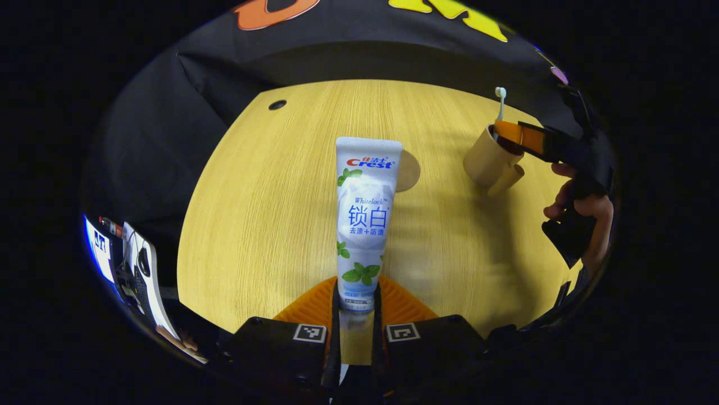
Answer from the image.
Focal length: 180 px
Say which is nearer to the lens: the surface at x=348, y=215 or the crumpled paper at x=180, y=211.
No crumpled paper visible
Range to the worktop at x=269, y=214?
10 inches
